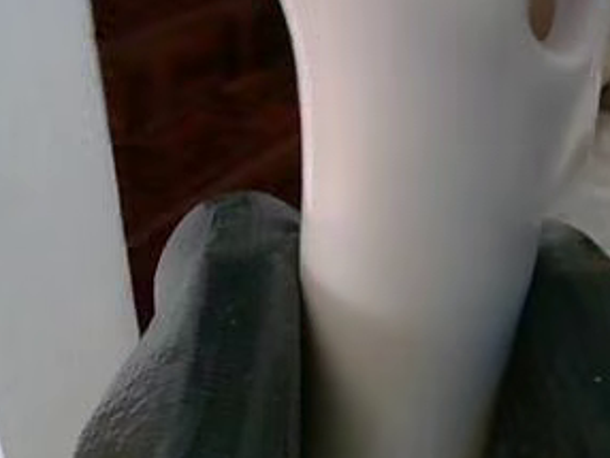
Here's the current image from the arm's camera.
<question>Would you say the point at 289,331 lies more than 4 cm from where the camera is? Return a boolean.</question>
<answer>True</answer>
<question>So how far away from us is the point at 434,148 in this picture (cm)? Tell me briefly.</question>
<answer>The estimated depth of the point at 434,148 from the camera is 6.2 cm.</answer>
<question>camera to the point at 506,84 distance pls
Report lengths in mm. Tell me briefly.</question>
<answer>In this image, the depth of the point at 506,84 is roughly 60 mm.</answer>
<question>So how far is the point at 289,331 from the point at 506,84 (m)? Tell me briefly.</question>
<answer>The 3D distance between the point at 289,331 and the point at 506,84 comes to 0.025 m.</answer>
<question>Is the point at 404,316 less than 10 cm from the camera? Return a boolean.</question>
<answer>True</answer>
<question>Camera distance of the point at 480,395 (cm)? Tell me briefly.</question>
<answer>The distance between the lens and the point at 480,395 is 7.7 cm.</answer>
